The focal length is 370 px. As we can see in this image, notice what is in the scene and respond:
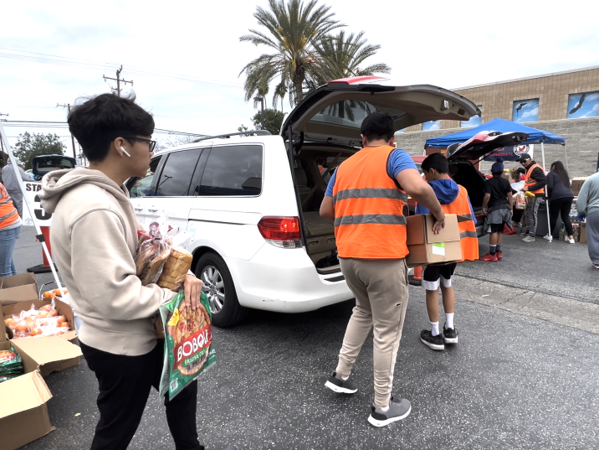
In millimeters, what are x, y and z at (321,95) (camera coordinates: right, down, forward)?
(180, -1016, 2912)

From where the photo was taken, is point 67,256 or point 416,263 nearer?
point 67,256

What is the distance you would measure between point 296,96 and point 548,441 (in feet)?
49.1

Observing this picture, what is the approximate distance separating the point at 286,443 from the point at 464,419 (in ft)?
3.73

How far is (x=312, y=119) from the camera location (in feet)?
11.7

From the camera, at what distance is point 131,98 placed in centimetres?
154

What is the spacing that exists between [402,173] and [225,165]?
6.65ft

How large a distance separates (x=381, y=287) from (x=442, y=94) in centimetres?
163

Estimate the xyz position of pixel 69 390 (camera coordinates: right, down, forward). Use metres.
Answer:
(-1.68, 1.22, 2.86)

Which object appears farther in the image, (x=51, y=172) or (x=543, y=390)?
(x=543, y=390)

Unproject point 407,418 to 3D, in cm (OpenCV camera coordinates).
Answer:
(70, 124, 236)

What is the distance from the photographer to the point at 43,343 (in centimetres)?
292

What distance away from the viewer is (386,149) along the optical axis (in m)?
2.23

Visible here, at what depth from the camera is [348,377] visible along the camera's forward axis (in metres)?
2.64

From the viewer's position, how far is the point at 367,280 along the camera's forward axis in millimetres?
2275

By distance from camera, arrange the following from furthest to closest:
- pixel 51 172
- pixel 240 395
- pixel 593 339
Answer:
pixel 593 339 > pixel 240 395 > pixel 51 172

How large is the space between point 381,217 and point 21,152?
59442 mm

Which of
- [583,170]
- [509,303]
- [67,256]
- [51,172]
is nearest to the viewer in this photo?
[67,256]

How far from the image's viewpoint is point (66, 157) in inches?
719

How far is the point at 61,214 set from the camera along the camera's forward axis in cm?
133

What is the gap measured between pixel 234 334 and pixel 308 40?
13.9 meters

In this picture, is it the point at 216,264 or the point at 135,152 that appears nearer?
the point at 135,152

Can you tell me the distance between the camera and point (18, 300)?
3.84m
